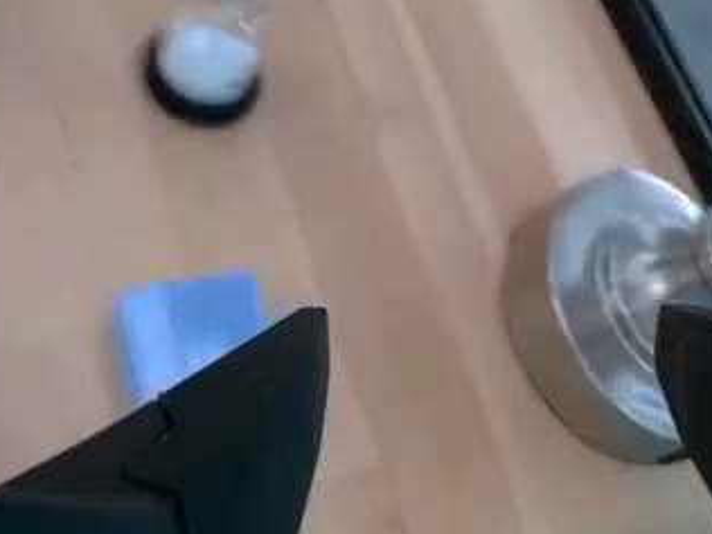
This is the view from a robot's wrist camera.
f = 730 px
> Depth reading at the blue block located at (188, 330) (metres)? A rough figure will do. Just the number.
0.23
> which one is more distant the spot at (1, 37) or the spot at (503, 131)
spot at (503, 131)
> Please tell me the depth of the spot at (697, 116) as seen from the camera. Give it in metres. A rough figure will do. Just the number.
0.40
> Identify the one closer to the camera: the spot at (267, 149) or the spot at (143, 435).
spot at (143, 435)
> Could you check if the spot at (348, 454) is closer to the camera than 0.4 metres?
Yes
